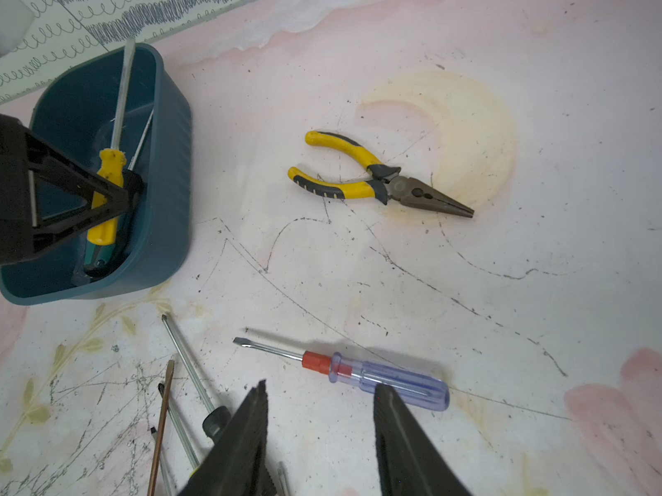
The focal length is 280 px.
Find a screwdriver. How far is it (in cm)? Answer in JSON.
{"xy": [422, 389], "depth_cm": 18.6}
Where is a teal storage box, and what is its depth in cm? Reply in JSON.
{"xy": [74, 110], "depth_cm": 32.9}
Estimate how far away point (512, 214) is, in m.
0.219
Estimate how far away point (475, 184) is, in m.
0.232
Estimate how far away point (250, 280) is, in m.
0.258
